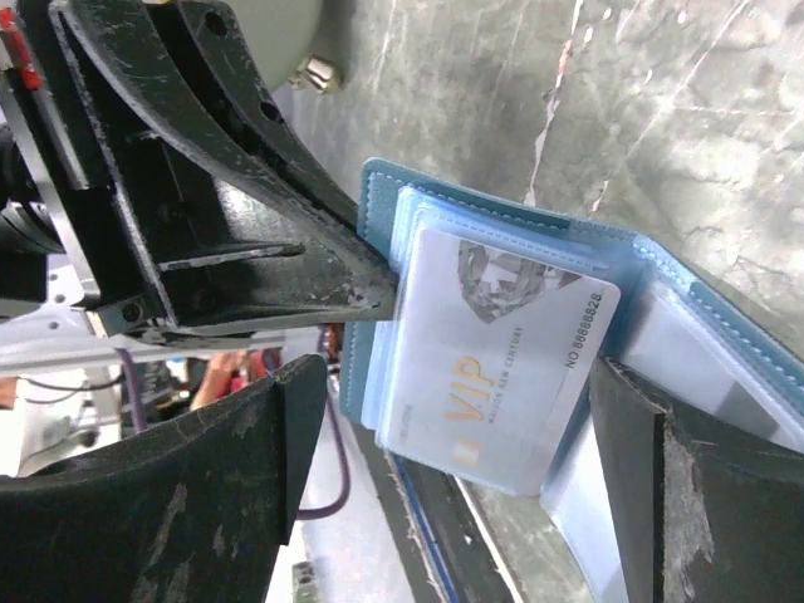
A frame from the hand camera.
check: width of the pale printed credit card < 1 inch? Return a boolean.
false
What's the range from the camera to the pale printed credit card? [inches]
Depth: 5.8 inches.
Please report the distance between the lens and the card holder seen at (x=685, y=338). [inches]
Roughly 5.1 inches.
